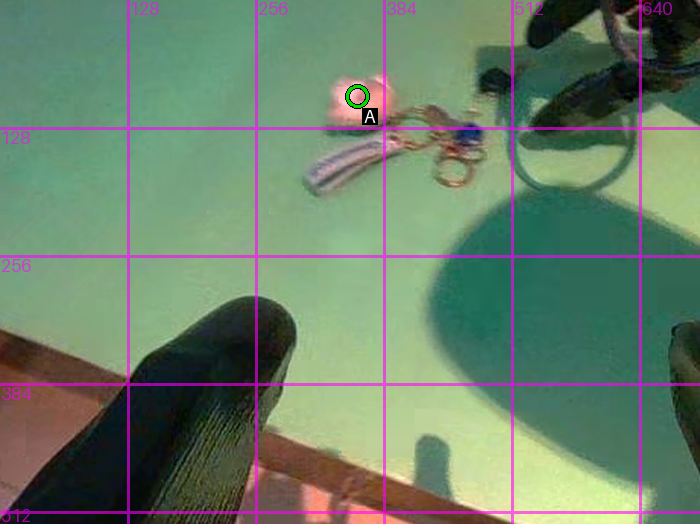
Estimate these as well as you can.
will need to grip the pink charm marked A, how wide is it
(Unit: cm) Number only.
3.8
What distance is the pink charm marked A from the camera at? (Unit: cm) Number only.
37.9
